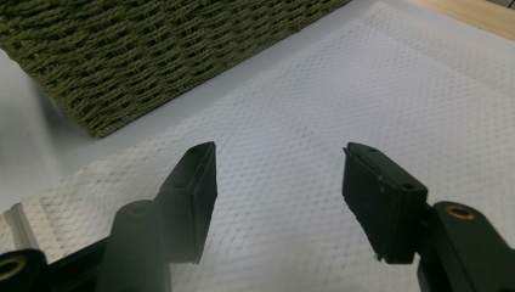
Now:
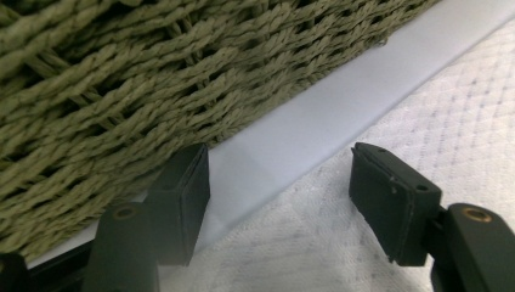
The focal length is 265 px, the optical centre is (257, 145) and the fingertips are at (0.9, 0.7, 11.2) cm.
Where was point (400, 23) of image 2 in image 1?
[305, 22]
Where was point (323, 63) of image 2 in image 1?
[269, 37]
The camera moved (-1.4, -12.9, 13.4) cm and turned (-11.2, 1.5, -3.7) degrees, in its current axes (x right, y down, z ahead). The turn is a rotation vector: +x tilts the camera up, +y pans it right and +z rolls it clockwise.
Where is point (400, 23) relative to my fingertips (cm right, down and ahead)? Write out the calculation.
Same point in image 1: (305, 22)
Lens distortion: small
With the camera's turn undone = (305, 22) rotated by (11.2, -1.5, 3.7) degrees = (314, -44)
Parallax in x = 314 - 400 = -86 px
Pixels from centre = 314 - 257 = 57 px
Depth = (focal length × move right - pixels from centre × move ahead) / parallax = (265 × (-1.4) - 57 × 13.4) / (-86) = (-371 - 763.8) / (-86) = -1134.8 / (-86) = 13.2 cm
Right of the camera = (x - centre x) × depth / focal length = (400 - 257) × 13.2 / 265 = 7.1 cm
Down from the camera = (y - centre y) × depth / focal length = (23 - 145) × 13.2 / 265 = -6.1 cm
From the fingertips = (right, down, depth) - fingertips = (7.1, -6.1, 13.2) - (0.9, 0.7, 11.2) = (6.2, -6.8, 2.0) cm
Between the fingers? no
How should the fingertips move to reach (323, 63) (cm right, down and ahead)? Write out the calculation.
Same point in image 1: (269, 37)
Lens distortion: small
With the camera's turn undone = (269, 37) rotated by (11.2, -1.5, 3.7) degrees = (272, -28)
Parallax in y = -28 - 63 = -91 px
Pixels from centre = -28 - 145 = -173 px
Depth = (focal length × move down - pixels from centre × move ahead) / parallax = (265 × (-12.9) - (-173) × 13.4) / (-91) = (-3418.5 - (-2318.2)) / (-91) = -1100.3 / (-91) = 12.1 cm
Right of the camera = (x - centre x) × depth / focal length = (323 - 257) × 12.1 / 265 = 3.0 cm
Down from the camera = (y - centre y) × depth / focal length = (63 - 145) × 12.1 / 265 = -3.7 cm
From the fingertips = (right, down, depth) - fingertips = (3.0, -3.7, 12.1) - (0.9, 0.7, 11.2) = (2.1, -4.4, 0.9) cm
Between the fingers? no
